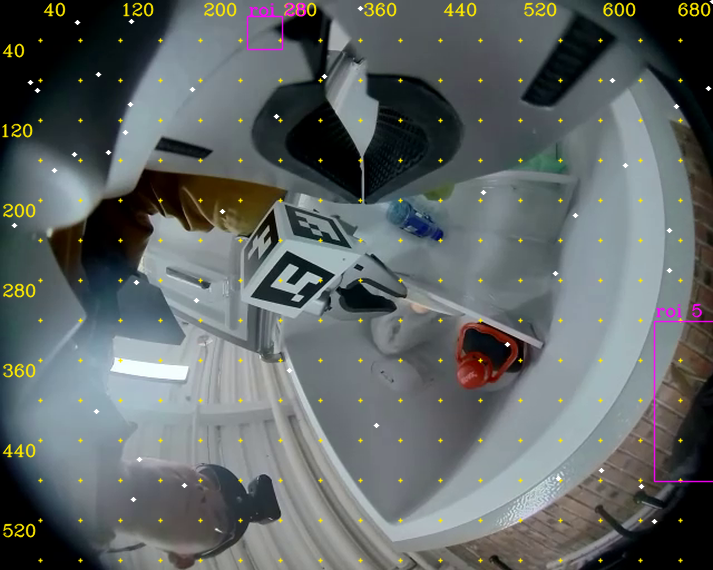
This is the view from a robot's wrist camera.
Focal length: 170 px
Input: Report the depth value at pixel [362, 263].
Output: I'd estimate 7.4 inches.
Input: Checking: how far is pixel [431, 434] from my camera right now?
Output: Somewhere near 8.5 inches.
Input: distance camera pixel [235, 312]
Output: It's about 12.6 inches away.
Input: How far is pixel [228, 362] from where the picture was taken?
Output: 71.9 inches or so.
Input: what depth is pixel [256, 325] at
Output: That's 13.6 inches.
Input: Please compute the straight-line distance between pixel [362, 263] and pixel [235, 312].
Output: ~12.5 inches
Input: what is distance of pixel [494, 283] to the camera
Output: About 15.3 inches.
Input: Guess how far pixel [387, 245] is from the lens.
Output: Somewhere near 19.1 inches.
